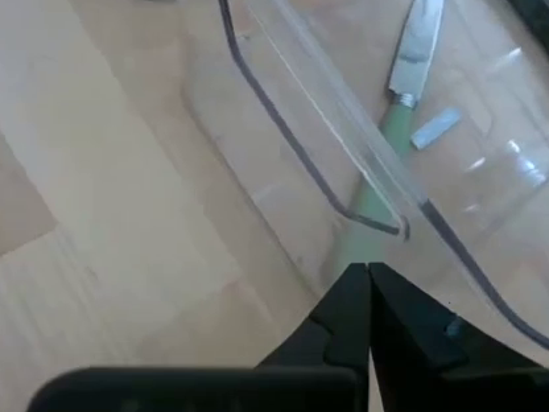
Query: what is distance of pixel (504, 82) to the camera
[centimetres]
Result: ~24.4 cm.
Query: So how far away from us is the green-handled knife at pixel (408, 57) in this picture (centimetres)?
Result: ~22.9 cm.
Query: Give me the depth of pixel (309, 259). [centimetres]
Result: ~17.9 cm.
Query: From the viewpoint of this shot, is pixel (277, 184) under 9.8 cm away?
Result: No.
